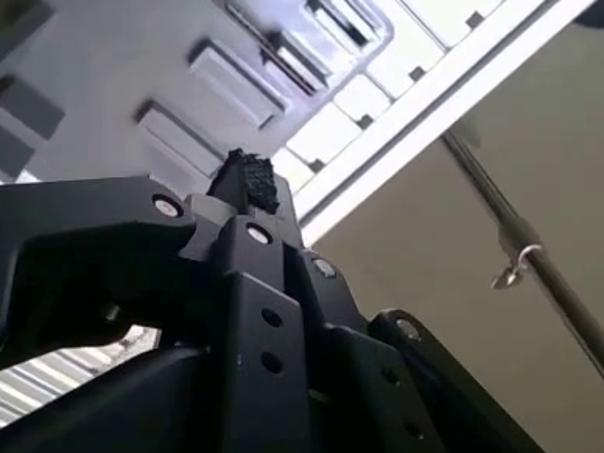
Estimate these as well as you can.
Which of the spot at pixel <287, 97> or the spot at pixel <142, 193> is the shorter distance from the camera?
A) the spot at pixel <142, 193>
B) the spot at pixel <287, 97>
A)
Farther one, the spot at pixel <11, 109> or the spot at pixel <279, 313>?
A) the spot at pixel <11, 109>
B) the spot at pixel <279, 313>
A)
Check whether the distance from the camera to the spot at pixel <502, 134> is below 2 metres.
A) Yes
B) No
A)
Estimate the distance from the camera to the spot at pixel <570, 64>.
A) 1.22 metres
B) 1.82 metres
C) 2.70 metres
A)
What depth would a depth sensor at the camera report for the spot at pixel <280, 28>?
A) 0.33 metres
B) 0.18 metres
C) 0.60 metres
A)
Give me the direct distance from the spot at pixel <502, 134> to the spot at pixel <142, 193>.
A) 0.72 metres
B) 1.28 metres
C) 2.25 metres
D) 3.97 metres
B)
